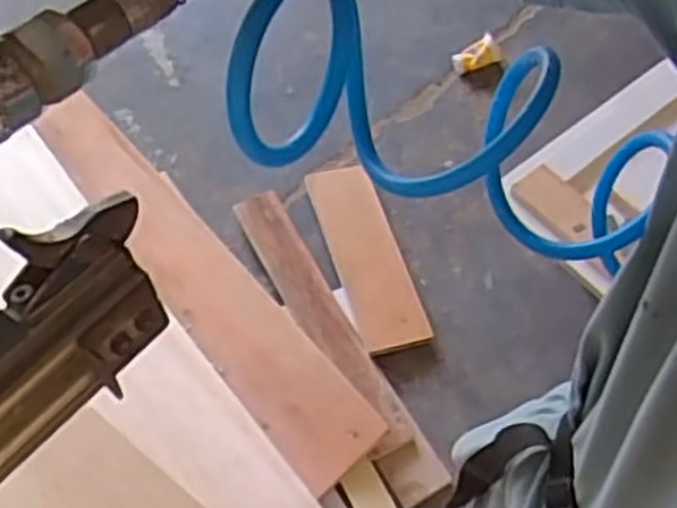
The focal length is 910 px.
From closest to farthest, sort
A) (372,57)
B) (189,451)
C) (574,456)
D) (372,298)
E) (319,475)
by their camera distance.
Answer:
(574,456) < (189,451) < (319,475) < (372,298) < (372,57)

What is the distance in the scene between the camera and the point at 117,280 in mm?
281

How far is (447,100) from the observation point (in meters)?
1.742

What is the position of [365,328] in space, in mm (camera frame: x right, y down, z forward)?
(46, 126, 1537)

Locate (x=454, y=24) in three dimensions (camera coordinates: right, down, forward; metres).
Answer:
(0.231, -0.458, 1.803)

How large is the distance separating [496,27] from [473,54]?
8.9 cm

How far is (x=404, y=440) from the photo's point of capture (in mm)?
1428

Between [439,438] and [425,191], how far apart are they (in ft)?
3.808

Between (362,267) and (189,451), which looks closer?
(189,451)

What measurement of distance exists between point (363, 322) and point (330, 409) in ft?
0.571

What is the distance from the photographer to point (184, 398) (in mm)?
1330

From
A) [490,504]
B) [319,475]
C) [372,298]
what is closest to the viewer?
[490,504]

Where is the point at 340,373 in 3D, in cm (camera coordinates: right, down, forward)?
(0.4, 19.5, 148.0)

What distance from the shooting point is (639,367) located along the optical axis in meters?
0.396

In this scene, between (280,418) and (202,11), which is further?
(202,11)

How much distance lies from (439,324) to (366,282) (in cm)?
14.5

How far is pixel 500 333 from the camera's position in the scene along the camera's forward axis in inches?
61.53

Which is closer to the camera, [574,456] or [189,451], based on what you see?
[574,456]

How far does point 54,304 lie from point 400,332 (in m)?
1.285

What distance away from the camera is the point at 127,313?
28.2cm

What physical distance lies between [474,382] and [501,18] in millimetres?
742

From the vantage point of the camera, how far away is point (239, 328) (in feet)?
5.020

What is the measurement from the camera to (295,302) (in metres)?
1.550
